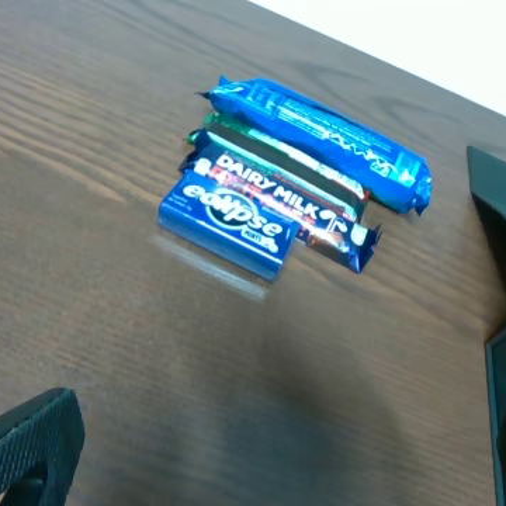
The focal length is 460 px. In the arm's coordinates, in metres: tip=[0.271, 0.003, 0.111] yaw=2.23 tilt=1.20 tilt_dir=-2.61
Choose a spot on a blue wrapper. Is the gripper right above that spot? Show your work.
Blue wrapper: pixel (207, 211)
Where the gripper would land: below the picture
Error right in the picture ≈ -0.014 m
Error up in the picture ≈ 0.155 m
Picture right, in the arm's axes = (cos(yaw), sin(yaw)) = (cos(2.23), sin(2.23)) = (-0.612, 0.790)
Picture up, in the arm's axes = (-sin(yaw), cos(yaw)) = (-0.790, -0.612)
Move = error right * picture right + error up * picture up = -0.014 * (-0.612, 0.790) + 0.155 * (-0.790, -0.612) = (-0.114, -0.106) m
Goal = tip + move = (0.271, 0.003) + (-0.114, -0.106) = (0.157, -0.103) m
Distance to move = sqrt((-0.114)^2 + (-0.106)^2) = 0.156 m
Lined up (within 0.02 m)? 0.156 >= 0.02, so no
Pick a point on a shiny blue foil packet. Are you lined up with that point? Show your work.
Shiny blue foil packet: pixel (281, 113)
Where the gripper would land: below the picture
Error right in the picture ≈ 0.024 m
Error up in the picture ≈ 0.253 m
Picture right, in the arm's axes = (cos(yaw), sin(yaw)) = (cos(2.23), sin(2.23)) = (-0.612, 0.790)
Picture up, in the arm's axes = (-sin(yaw), cos(yaw)) = (-0.790, -0.612)
Move = error right * picture right + error up * picture up = 0.024 * (-0.612, 0.790) + 0.253 * (-0.790, -0.612) = (-0.215, -0.136) m
Goal = tip + move = (0.271, 0.003) + (-0.215, -0.136) = (0.056, -0.133) m
Distance to move = sqrt((-0.215)^2 + (-0.136)^2) = 0.254 m
Lined up (within 0.02 m)? 0.254 >= 0.02, so no
